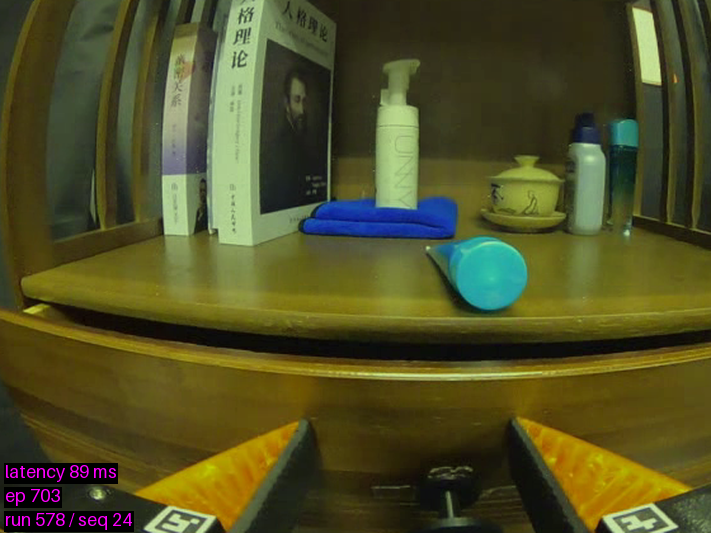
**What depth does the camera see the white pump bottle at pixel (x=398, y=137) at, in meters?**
0.394m

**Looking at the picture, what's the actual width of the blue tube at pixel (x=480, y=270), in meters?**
0.036m

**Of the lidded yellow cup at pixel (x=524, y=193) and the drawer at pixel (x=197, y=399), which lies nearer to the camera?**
the drawer

